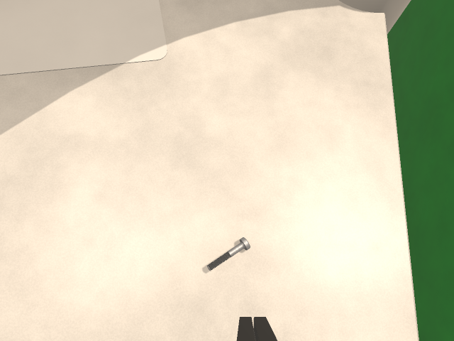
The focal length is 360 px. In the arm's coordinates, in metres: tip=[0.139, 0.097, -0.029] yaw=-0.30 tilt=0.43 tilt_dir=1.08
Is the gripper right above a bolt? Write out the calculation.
Bolt: pixel (230, 253)
Going straight down, the gripper lands at: (232, 324)
Error right in the picture ~ -0.002 m
Error up in the picture ~ 0.037 m
Picture right, in the arm's axes = (cos(yaw), sin(yaw)) = (cos(-0.30), sin(-0.30)) = (0.955, -0.296)
Picture up, in the arm's axes = (-sin(yaw), cos(yaw)) = (0.296, 0.955)
Move = error right * picture right + error up * picture up = -0.002 * (0.955, -0.296) + 0.037 * (0.296, 0.955) = (0.009, 0.036) m
New position = tip + move = (0.139, 0.097) + (0.009, 0.036) = (0.148, 0.133) m
Length of the move = sqrt(0.009**2 + 0.036**2) = 0.037 m
Lined up (within 0.02 m)? 0.037 >= 0.02, so no
